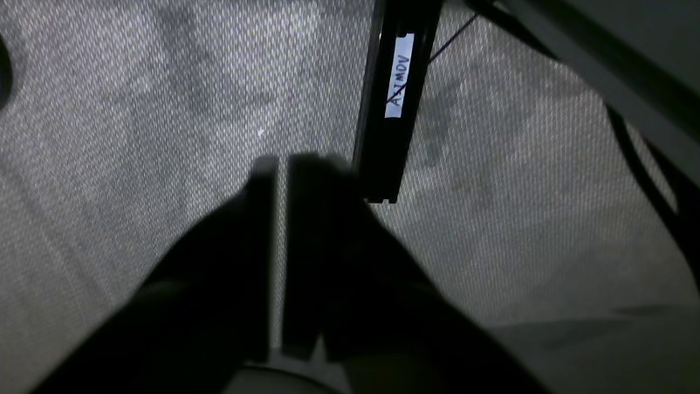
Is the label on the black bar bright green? No, the label on the black bar is whitish rather than bright green.
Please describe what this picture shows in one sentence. The picture shows a close view of a grey, fabric-like surface with a black bar bearing a small handwritten label, a blurred dark shape in the foreground, and dark cables and a dark edge on the right.
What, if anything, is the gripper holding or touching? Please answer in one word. Unclear
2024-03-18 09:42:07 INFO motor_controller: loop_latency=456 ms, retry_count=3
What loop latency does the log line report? The log line reports a loop latency of 456 ms.
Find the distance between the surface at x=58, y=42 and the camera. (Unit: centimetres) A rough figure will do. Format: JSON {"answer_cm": 61}
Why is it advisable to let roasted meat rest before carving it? Resting allows the juices to redistribute, so that less liquid is lost when the meat is carved.
